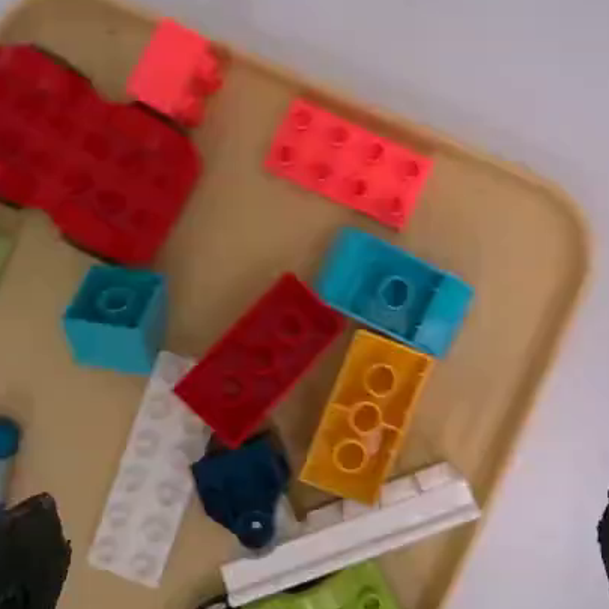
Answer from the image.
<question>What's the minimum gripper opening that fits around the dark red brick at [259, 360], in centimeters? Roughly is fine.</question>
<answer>Something like 3 cm.</answer>
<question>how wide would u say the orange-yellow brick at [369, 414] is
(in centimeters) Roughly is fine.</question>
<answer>It measures about 3 cm.</answer>
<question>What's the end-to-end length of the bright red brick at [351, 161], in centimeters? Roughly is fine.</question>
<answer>7 cm end to end.</answer>
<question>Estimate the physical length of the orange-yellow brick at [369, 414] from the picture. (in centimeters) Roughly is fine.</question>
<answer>That's around 6 cm.</answer>
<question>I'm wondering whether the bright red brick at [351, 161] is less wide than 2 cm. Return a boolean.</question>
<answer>False</answer>
